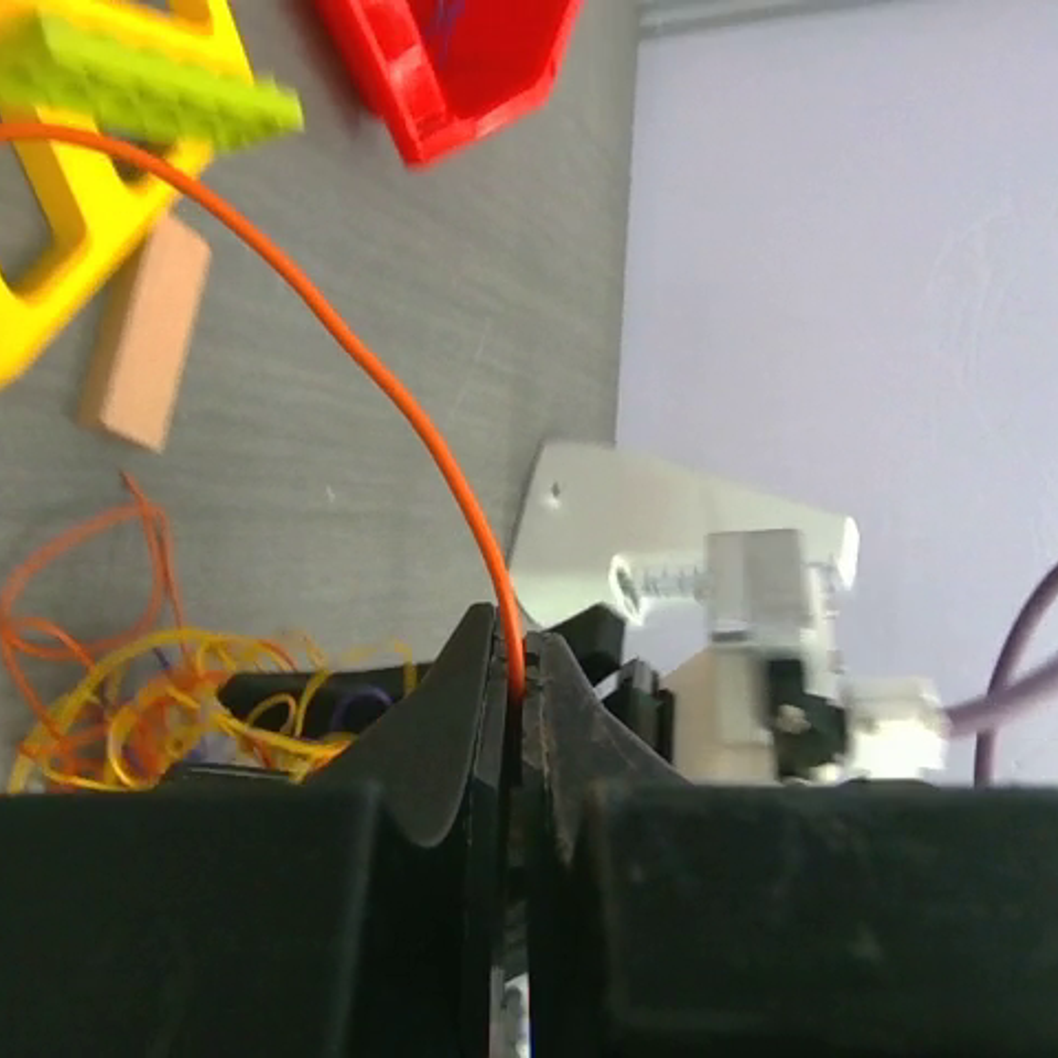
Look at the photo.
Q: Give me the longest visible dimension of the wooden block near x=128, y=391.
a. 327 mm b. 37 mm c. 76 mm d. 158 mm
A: c. 76 mm
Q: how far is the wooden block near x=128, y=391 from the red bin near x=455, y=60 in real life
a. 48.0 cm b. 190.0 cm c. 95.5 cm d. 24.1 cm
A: d. 24.1 cm
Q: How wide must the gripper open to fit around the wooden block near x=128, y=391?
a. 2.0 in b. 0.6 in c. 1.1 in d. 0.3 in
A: c. 1.1 in
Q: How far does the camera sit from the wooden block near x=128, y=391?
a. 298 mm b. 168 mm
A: a. 298 mm
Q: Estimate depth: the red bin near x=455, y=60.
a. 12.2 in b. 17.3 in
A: b. 17.3 in
